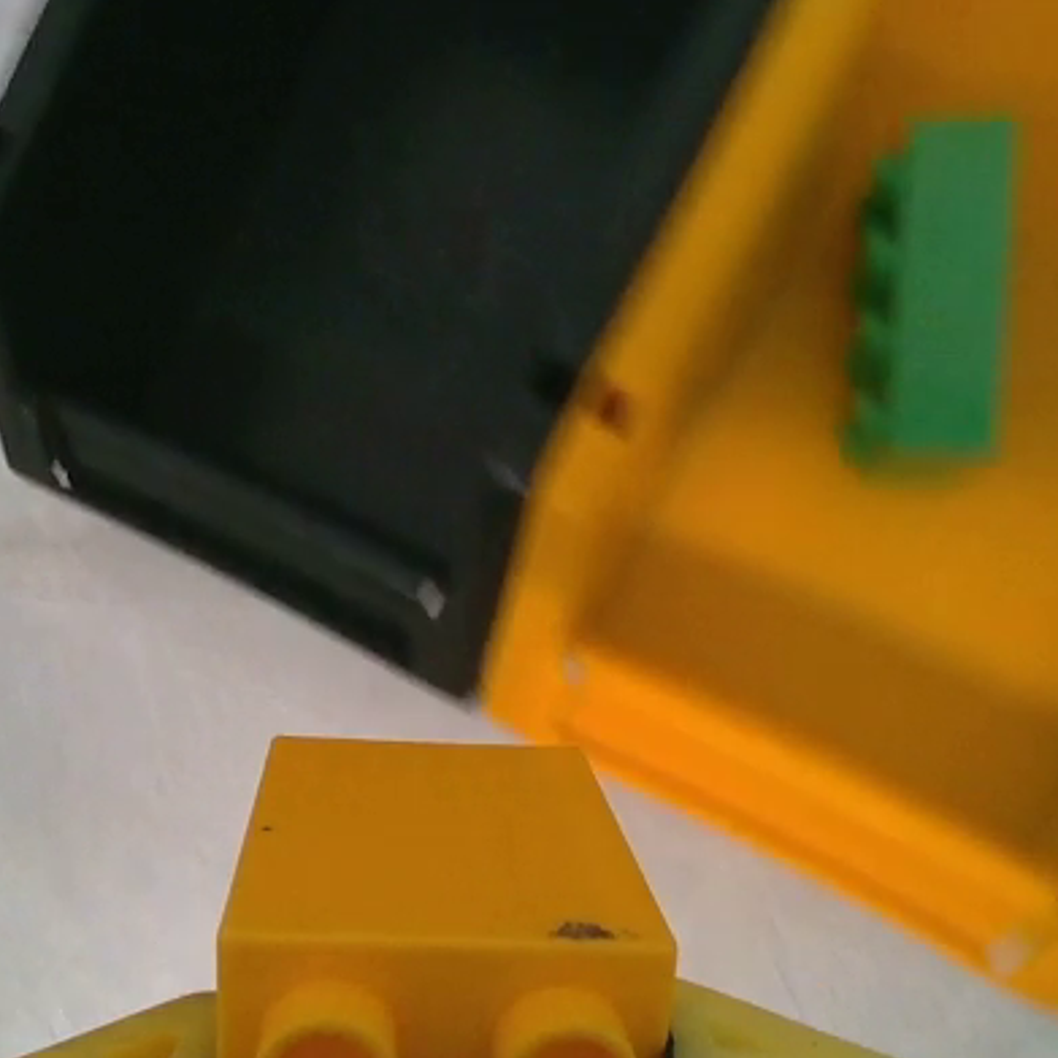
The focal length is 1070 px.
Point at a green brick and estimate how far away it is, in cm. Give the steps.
Pixel: (934, 220)
Edge pixels: (920, 464), (942, 121)
Apparent span = √((942 - 920)² + (464 - 121)²) = 344 px
True span ≈ 6.3 cm
Depth = focal length · true span / apparent span = 1070 · 6.3 / 344 = 19.6 cm
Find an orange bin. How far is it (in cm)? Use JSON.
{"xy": [989, 694], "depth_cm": 21.8}
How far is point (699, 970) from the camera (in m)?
0.233
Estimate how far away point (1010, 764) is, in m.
0.216
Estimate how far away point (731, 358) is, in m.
0.230
